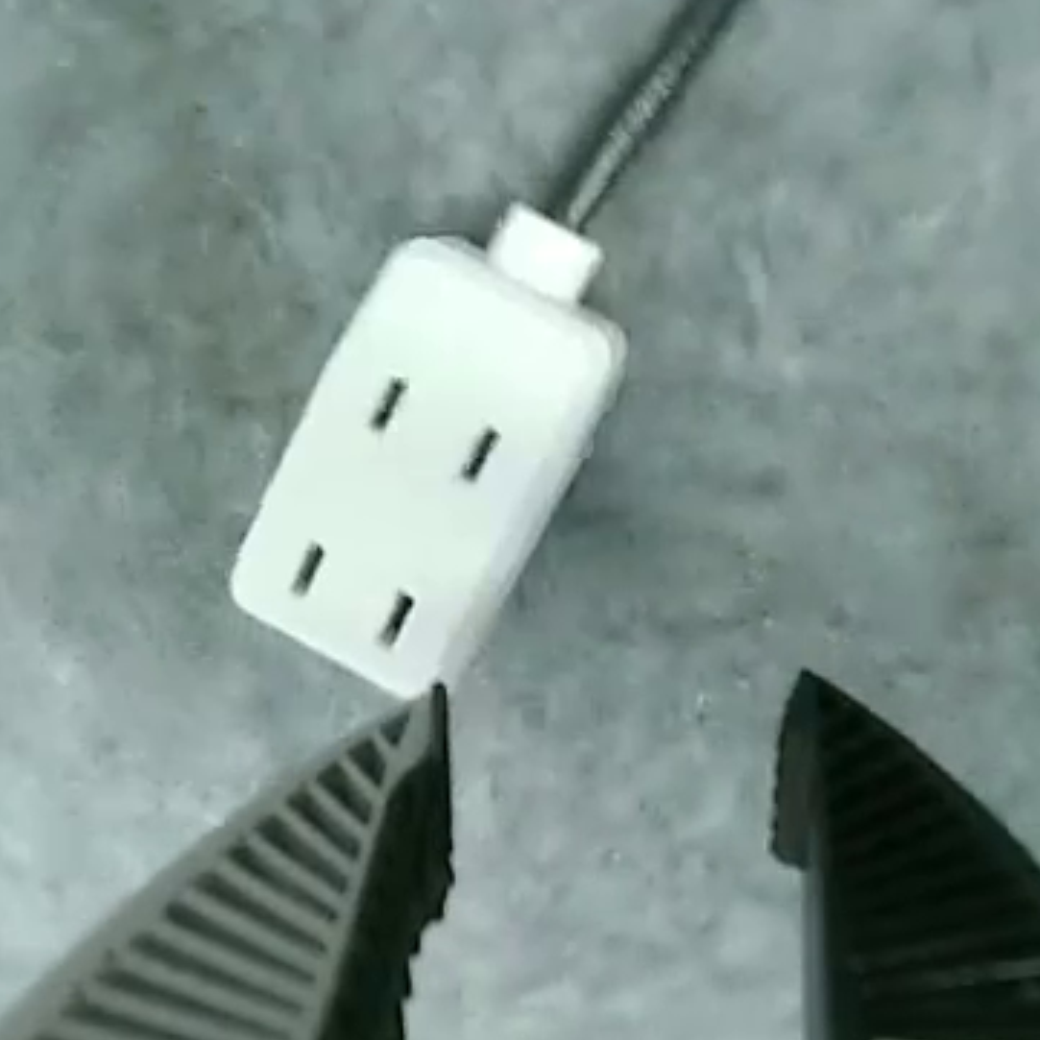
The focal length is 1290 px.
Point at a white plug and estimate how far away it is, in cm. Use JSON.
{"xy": [442, 433], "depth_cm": 15.4}
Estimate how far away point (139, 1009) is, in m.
0.09
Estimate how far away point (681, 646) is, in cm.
17.5
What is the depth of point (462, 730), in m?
0.19
